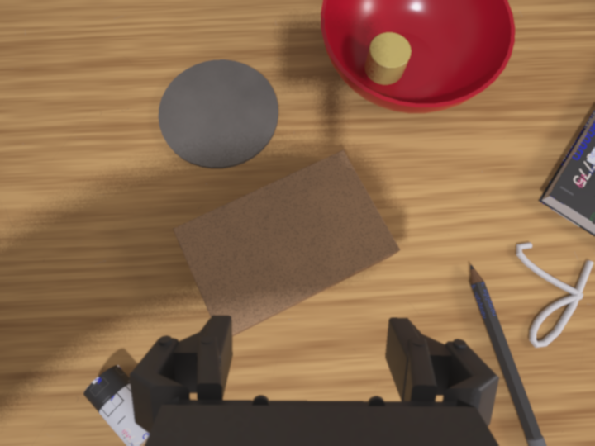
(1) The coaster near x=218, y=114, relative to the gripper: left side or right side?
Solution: Left for the coaster near x=218, y=114.
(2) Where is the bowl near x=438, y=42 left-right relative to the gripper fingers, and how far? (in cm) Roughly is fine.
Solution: About 12 centimetres right.
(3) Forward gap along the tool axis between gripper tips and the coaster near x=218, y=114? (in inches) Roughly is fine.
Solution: 8 inches or so.
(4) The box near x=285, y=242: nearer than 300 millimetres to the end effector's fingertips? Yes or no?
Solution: yes
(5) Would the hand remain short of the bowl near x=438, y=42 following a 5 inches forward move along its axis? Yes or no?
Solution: yes
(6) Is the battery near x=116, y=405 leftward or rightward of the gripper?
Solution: The answer is left.
